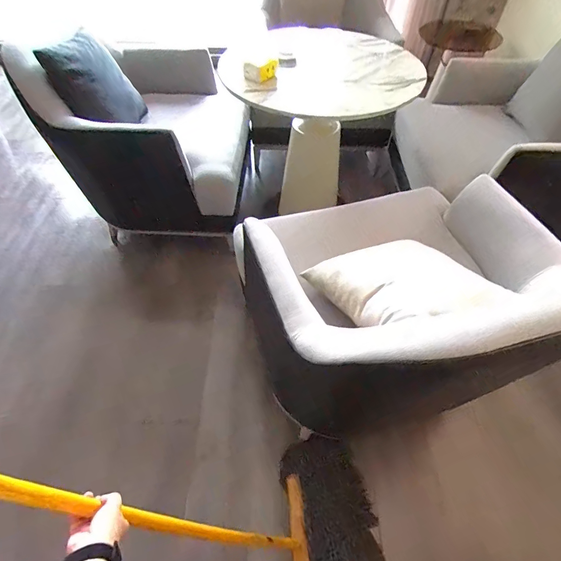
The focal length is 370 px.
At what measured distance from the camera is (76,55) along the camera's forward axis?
1355mm

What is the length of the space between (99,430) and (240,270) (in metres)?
0.854

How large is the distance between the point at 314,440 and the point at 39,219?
5.932 feet

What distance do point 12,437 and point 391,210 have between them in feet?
5.322

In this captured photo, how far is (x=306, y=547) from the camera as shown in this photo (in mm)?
1011

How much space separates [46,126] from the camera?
54.77 inches

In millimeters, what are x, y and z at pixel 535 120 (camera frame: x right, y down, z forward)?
(1152, -722, 1690)

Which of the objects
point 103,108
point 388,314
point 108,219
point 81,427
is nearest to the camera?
point 388,314

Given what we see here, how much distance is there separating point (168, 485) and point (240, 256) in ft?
2.931

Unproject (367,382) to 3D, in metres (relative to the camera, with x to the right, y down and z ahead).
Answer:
(0.277, 0.325, 1.169)

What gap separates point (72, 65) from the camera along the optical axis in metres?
1.390

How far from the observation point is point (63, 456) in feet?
4.423

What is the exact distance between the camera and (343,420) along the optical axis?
1.221m

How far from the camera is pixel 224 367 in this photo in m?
1.542

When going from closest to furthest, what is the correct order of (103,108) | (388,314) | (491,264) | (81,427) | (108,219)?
1. (388,314)
2. (491,264)
3. (81,427)
4. (103,108)
5. (108,219)

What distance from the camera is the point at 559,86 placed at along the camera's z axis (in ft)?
5.157

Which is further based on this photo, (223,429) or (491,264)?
(223,429)

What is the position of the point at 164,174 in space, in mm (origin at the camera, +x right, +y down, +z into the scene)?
(-467, -426, 1486)

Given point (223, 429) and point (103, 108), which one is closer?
point (223, 429)

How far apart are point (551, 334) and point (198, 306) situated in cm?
137.5

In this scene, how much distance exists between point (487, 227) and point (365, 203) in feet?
1.326

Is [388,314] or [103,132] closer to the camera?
[388,314]

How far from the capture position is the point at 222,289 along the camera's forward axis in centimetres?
167.9
